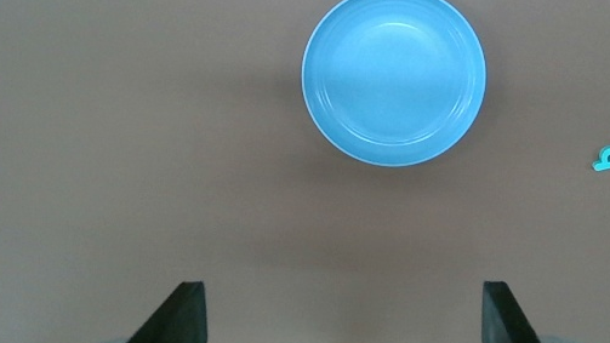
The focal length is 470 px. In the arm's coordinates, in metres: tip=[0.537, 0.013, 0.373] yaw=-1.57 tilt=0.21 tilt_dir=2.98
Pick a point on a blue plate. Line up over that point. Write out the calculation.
Blue plate: at (393, 72)
Where the gripper would land: (376, 73)
Offset right in the picture ≈ 0.018 m
Offset up in the picture ≈ 0.001 m
Picture right, in the arm's axes = (cos(yaw), sin(yaw)) = (cos(-1.57), sin(-1.57)) = (0.001, -1.000)
Picture up, in the arm's axes = (-sin(yaw), cos(yaw)) = (1.000, 0.001)
Move = offset right × picture right + offset up × picture up = 0.018 × (0.001, -1.000) + 0.001 × (1.000, 0.001) = (0.001, -0.018) m
New position = tip + move = (0.537, 0.013) + (0.001, -0.018) = (0.538, -0.005) m
Distance to move = √(0.001² + (-0.018)²) = 0.018 m
Lined up before moving (within 0.02 m)? 0.018 < 0.02, so yes
